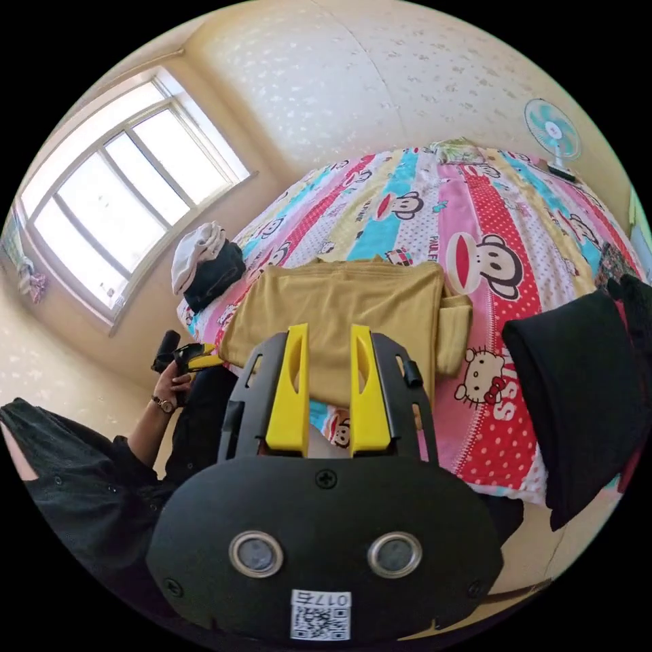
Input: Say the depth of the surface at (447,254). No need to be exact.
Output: 12 in
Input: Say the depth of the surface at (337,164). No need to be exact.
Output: 42 in
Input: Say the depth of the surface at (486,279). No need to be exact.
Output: 10 in
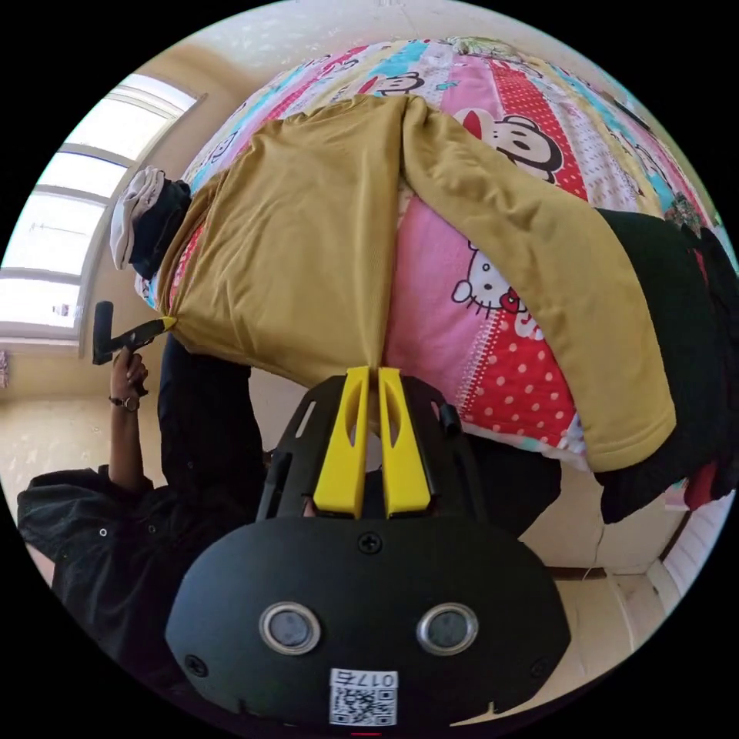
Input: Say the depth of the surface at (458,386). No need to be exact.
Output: 7 in
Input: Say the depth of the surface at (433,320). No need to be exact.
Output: 6 in
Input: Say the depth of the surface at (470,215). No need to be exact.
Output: 6 in
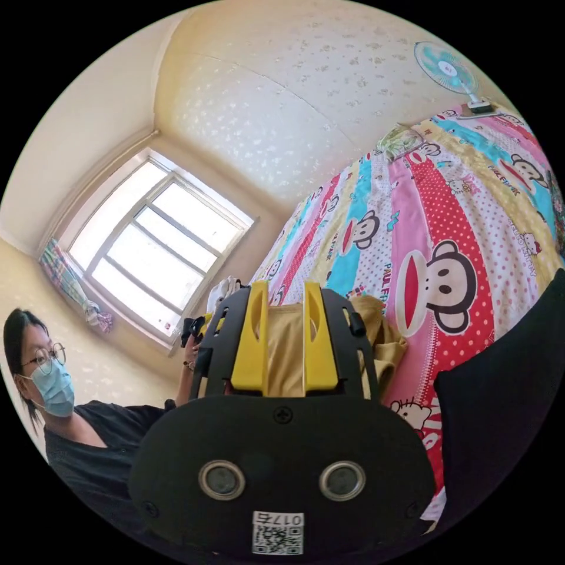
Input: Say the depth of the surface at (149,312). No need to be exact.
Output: 50 in
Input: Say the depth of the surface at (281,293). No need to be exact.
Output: 28 in
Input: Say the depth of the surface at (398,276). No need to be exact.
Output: 11 in
